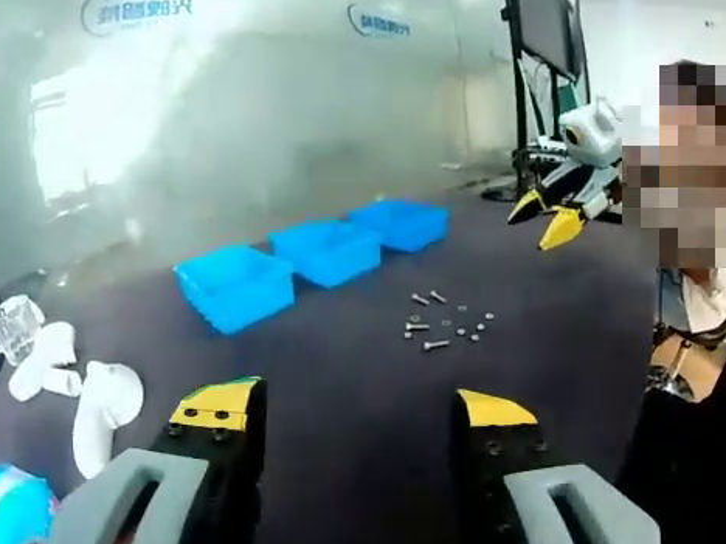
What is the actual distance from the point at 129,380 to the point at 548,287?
0.50 metres

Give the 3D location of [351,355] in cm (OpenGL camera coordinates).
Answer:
(-1.1, -8.2, -31.5)

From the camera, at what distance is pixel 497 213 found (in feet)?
2.42

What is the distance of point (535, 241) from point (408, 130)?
55.6 centimetres

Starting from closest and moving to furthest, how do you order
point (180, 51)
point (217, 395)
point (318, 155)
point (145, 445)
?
point (217, 395) → point (145, 445) → point (180, 51) → point (318, 155)

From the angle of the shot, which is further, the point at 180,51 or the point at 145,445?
the point at 180,51

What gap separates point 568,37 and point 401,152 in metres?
0.87

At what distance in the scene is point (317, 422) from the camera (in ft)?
0.78

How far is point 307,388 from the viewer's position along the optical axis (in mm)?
276

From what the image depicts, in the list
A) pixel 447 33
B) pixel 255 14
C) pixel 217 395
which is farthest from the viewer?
pixel 447 33

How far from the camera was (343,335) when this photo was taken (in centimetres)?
34.9

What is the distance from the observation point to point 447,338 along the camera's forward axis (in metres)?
0.33

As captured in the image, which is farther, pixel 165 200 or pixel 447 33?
pixel 447 33

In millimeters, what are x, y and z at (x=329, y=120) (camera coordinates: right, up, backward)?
(-81, 365, -730)

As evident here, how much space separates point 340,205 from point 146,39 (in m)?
0.61

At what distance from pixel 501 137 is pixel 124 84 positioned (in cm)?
144.8

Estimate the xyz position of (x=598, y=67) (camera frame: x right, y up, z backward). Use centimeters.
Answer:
(235.8, 197.8, -214.9)

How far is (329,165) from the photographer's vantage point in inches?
30.33

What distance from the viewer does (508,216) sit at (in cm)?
70.7

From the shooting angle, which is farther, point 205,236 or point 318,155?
point 318,155

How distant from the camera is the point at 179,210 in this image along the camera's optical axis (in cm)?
55.9

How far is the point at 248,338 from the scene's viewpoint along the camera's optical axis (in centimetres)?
35.3

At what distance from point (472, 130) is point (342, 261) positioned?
0.99 m
